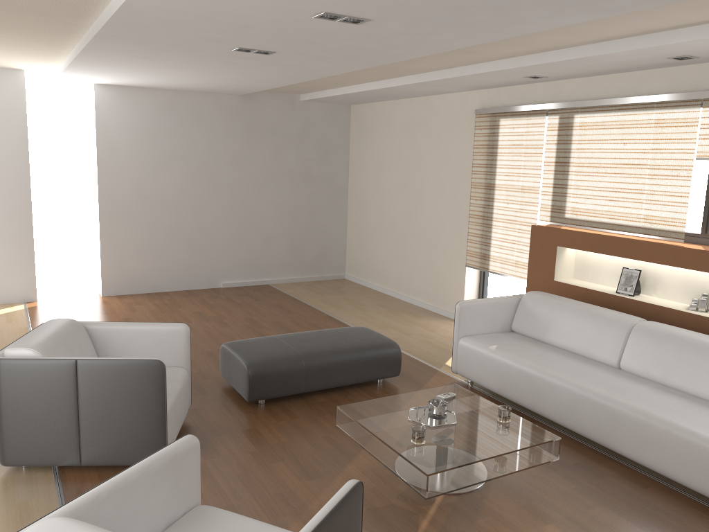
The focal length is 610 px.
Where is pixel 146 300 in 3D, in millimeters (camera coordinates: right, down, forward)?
(-2487, 418, 7341)

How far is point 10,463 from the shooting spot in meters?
3.31

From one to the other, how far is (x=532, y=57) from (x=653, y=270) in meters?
1.96

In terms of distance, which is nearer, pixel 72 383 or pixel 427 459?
pixel 427 459

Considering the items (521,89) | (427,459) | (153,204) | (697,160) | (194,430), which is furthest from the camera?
(153,204)

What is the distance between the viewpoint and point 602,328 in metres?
4.45

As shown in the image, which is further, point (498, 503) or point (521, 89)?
point (521, 89)

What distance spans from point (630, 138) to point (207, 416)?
12.7 ft

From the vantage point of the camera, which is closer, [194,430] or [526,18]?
[526,18]

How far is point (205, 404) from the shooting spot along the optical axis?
4354 mm

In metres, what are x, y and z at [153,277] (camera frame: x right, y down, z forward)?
(-2.54, 0.14, 7.76)

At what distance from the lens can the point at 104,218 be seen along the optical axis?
7.36 metres

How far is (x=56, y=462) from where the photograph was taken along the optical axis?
3332mm

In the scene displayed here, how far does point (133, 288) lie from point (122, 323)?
3.91 m

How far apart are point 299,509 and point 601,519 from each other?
5.01ft

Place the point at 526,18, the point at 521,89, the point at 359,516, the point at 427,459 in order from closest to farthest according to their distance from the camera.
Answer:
the point at 359,516 < the point at 427,459 < the point at 526,18 < the point at 521,89

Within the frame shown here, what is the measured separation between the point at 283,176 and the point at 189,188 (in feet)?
4.28

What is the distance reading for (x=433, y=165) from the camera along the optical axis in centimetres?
717

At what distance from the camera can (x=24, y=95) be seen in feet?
22.1

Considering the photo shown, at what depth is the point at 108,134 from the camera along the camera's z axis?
7224mm

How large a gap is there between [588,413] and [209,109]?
232 inches

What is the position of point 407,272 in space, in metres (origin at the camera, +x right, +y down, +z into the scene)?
(0.67, 0.08, 7.76)

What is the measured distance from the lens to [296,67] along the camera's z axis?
5279 millimetres
